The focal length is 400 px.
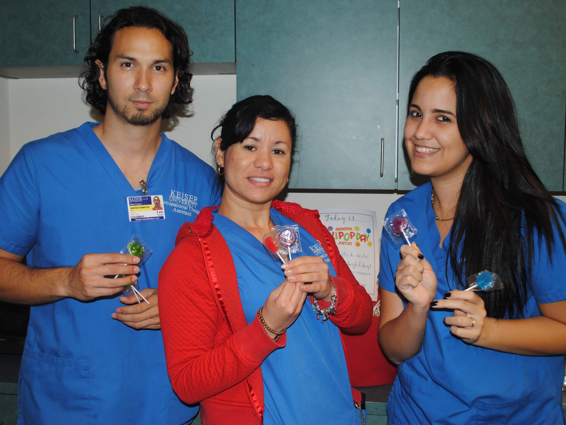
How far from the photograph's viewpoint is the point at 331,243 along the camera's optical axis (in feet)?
4.41

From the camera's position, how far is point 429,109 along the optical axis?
3.97ft

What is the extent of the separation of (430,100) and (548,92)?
2.84ft

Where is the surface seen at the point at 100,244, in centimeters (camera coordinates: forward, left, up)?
(131, 60, -11)

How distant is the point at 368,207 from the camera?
232 cm

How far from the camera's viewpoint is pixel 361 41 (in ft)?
5.78

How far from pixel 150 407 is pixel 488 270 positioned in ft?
3.72

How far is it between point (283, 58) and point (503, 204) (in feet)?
3.64

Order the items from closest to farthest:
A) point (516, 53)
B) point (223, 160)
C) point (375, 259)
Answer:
point (223, 160) < point (516, 53) < point (375, 259)

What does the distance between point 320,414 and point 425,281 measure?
18.0 inches

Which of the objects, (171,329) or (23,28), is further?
(23,28)

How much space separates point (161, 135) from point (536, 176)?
4.20 feet

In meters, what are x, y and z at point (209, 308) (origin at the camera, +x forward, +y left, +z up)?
(1.05, 0.19, -0.25)

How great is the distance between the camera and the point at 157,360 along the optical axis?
1.34 metres

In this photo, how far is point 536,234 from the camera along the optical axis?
1.14m

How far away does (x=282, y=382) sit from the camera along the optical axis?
3.54 ft

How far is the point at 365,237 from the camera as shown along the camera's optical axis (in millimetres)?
2238

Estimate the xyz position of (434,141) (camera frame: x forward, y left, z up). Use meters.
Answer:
(1.19, -0.45, 0.21)

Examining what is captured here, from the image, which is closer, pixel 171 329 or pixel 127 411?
pixel 171 329

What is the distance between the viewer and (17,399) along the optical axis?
1703 millimetres

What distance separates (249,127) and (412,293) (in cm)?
65

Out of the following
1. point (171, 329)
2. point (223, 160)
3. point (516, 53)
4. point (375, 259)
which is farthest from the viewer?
point (375, 259)

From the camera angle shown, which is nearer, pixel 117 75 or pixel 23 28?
pixel 117 75
